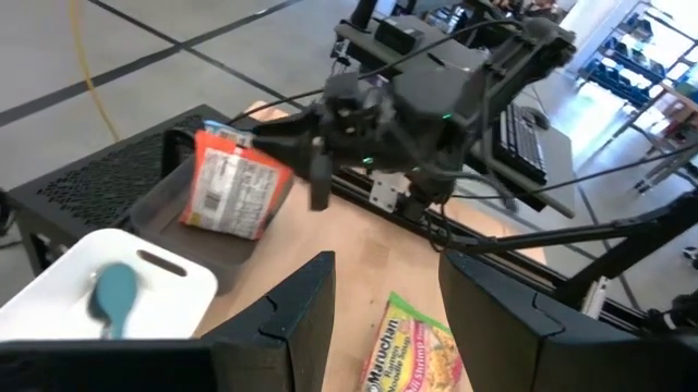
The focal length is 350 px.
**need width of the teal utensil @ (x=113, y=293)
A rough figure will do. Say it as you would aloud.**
Four centimetres

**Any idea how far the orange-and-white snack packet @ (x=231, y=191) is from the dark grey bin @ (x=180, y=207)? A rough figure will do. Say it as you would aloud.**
Ten centimetres

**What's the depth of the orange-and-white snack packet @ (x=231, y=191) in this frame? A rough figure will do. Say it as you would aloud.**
Forty-five centimetres

